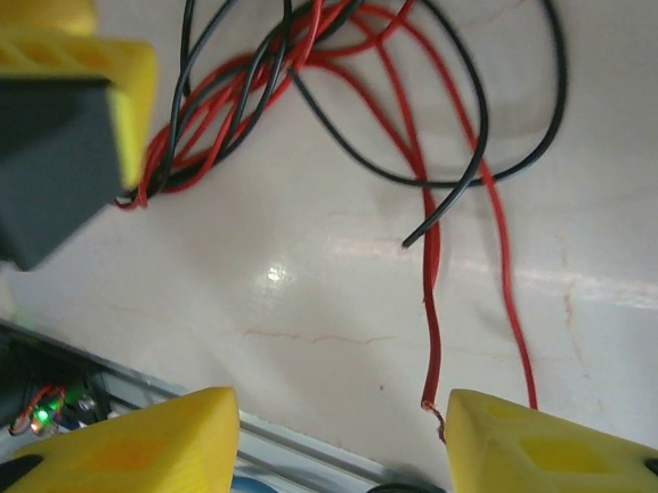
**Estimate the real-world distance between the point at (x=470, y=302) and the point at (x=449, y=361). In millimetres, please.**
Close to 33 millimetres.

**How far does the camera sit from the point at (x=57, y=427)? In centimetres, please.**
Roughly 42.7 centimetres.

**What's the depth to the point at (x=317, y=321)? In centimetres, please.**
The point at (x=317, y=321) sits about 23.3 centimetres away.

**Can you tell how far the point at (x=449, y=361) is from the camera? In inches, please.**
7.9 inches, roughly.

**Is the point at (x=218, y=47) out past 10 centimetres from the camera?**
yes

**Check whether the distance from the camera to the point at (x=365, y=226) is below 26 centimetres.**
yes

